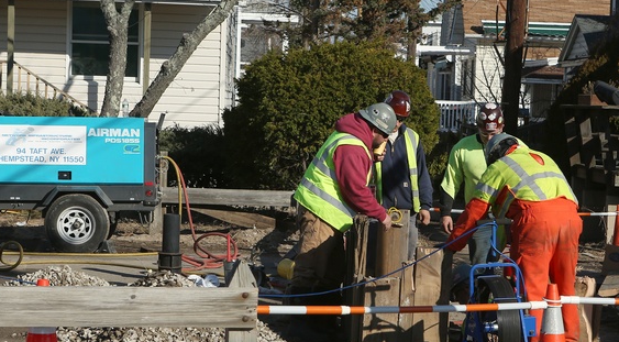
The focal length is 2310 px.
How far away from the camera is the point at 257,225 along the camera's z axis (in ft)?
113

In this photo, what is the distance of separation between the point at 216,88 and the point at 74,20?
3.13 metres

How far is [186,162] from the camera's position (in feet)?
127

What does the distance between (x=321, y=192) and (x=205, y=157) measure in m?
20.8

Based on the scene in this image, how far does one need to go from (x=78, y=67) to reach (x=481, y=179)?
100 ft

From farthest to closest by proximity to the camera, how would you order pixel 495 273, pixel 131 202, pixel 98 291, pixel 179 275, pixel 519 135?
1. pixel 519 135
2. pixel 131 202
3. pixel 179 275
4. pixel 495 273
5. pixel 98 291

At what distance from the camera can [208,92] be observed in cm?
4632

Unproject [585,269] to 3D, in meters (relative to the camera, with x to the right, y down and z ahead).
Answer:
(3.14, 1.13, 26.26)

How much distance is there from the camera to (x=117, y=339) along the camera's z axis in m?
17.4

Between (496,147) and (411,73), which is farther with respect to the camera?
(411,73)

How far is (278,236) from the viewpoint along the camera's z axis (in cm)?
3164

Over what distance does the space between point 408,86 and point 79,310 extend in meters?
22.6

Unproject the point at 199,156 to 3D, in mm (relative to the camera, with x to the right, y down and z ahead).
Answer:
(-1835, -238, 38639)

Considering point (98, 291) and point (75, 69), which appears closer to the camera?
point (98, 291)

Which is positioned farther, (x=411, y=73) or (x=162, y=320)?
(x=411, y=73)

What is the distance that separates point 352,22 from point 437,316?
42.3 m

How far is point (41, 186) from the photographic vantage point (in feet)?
92.6

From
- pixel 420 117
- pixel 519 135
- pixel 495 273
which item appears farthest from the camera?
pixel 519 135

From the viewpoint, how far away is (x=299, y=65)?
113 ft

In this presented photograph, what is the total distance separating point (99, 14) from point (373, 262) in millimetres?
29527

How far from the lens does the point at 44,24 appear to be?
151 ft

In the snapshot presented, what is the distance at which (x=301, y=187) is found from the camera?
59.8ft

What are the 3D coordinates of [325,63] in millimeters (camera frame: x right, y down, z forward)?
(245, -1600, 34375)
